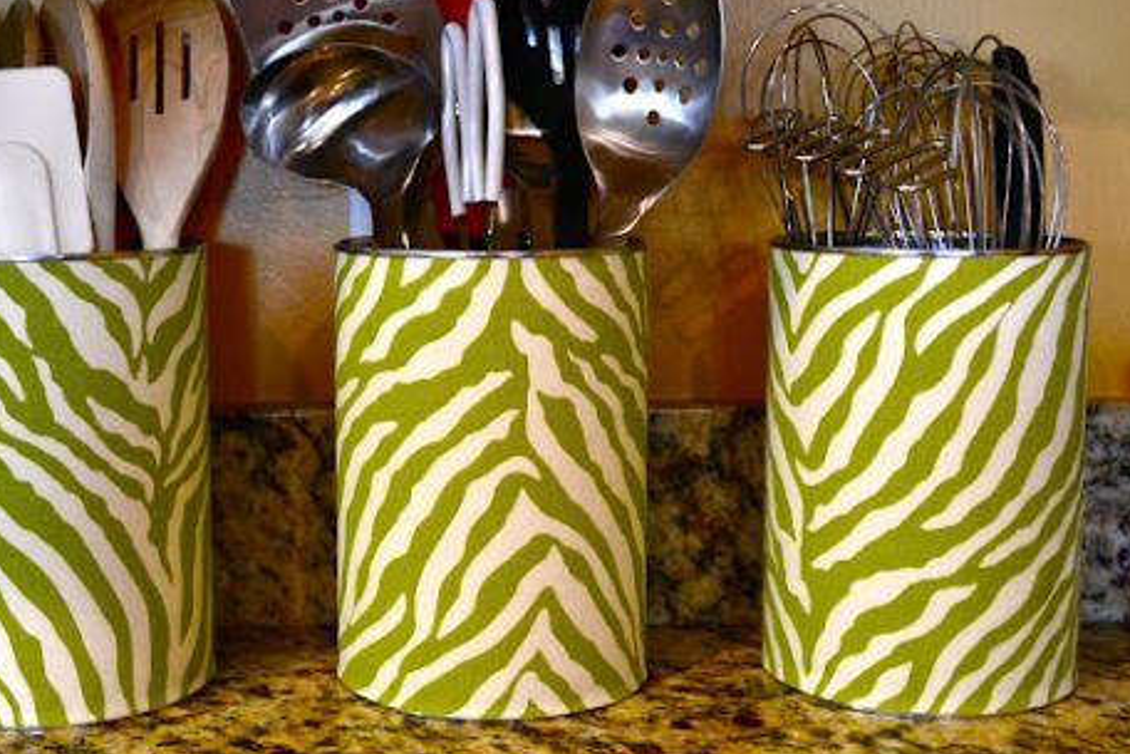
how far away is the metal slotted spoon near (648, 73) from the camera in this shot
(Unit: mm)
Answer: The metal slotted spoon near (648, 73) sits about 894 mm away.
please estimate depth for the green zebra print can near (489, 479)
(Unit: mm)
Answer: Looks like 853 mm.
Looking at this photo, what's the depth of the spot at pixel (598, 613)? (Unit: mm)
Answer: 874 mm, roughly.
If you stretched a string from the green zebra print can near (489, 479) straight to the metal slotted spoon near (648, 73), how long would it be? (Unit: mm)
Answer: They're about 170 mm apart.
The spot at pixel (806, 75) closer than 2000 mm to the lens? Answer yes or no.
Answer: yes
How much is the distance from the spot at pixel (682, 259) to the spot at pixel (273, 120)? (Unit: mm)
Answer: Just about 193 mm.
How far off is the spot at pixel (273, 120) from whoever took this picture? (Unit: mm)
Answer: About 895 mm from the camera.
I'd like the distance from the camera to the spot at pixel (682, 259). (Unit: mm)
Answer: Close to 979 mm.
